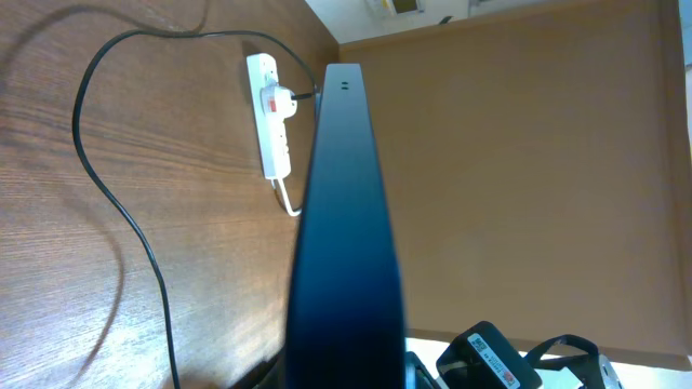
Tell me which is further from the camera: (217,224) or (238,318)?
(238,318)

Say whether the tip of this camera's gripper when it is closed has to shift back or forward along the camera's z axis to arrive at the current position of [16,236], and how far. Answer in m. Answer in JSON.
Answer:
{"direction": "forward", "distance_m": 0.166}

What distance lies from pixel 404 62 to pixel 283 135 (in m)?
0.499

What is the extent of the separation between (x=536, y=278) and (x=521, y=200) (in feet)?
0.618

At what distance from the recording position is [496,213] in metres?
0.863

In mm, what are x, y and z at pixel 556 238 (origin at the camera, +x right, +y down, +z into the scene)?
(491, 102, 817)

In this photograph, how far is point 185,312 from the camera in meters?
0.417

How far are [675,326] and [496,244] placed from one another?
15.20 inches

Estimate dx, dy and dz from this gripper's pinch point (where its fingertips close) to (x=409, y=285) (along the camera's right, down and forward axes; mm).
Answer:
(168, 210, 845)

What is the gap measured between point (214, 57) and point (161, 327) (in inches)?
13.96

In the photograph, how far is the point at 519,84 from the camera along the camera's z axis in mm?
847

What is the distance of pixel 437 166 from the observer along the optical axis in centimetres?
91.5

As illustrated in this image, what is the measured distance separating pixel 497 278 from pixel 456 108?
1.436ft

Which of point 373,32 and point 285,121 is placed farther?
point 373,32

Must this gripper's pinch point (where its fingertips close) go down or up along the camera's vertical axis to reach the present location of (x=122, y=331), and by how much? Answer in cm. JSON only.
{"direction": "down", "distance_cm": 9.9}

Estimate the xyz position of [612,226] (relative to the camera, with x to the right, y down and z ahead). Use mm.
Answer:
(596, 71, 780)

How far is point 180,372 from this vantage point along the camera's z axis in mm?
405

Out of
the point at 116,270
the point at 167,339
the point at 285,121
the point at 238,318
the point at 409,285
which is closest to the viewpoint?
the point at 116,270

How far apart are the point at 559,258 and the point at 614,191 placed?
19.1 centimetres

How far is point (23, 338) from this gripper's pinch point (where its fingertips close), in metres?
0.305

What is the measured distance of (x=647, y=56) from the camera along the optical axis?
760mm

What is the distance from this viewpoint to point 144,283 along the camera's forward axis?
1.198ft

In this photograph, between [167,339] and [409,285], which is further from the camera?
[409,285]

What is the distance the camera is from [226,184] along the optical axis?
0.502 metres

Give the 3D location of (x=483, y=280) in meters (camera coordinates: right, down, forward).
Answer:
(0.341, 0.213, 0.872)

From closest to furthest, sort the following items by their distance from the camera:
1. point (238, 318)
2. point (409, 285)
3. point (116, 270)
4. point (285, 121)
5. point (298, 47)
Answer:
point (116, 270) < point (238, 318) < point (285, 121) < point (298, 47) < point (409, 285)

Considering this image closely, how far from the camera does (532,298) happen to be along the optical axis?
83.4cm
